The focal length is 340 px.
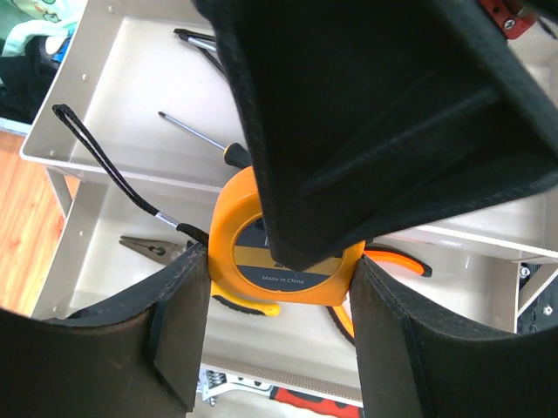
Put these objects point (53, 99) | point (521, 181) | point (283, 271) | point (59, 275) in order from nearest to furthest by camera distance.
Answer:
point (521, 181) < point (283, 271) < point (53, 99) < point (59, 275)

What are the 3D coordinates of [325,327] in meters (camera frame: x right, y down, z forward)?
(0.036, 0.101, 0.295)

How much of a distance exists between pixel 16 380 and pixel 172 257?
278 mm

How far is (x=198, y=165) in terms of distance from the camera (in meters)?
0.270

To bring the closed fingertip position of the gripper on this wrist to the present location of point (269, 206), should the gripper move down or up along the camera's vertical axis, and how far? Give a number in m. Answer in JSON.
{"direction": "up", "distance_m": 0.020}

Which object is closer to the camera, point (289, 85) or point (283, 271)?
point (289, 85)

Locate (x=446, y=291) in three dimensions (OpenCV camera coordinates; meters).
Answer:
(0.141, 0.069, 0.294)

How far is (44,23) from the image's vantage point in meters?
0.428

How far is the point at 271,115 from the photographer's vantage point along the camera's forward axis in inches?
2.58

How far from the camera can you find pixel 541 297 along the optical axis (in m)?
0.258

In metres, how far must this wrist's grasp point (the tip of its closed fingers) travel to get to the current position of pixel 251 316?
0.171

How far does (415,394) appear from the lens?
66 mm

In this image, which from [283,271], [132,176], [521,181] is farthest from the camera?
[132,176]

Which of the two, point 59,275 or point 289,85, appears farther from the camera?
point 59,275

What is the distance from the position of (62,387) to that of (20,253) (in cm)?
52.9

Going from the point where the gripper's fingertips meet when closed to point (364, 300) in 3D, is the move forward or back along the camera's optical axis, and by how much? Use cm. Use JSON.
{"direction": "back", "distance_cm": 4.1}

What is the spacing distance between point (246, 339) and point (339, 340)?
81 millimetres

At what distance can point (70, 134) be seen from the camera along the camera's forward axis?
275 mm

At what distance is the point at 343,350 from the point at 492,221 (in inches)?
6.16

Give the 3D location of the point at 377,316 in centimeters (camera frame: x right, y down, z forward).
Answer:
(2.6, 2.9, 9.3)

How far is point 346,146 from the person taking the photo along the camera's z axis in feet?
0.231

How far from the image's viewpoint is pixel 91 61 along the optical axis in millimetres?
284

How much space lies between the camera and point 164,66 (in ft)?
0.965

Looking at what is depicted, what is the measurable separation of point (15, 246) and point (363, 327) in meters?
0.533

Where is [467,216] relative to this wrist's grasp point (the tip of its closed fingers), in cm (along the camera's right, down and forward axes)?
(13.4, -1.5, 9.6)

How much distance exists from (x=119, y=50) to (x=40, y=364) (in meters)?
0.327

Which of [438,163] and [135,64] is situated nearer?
[438,163]
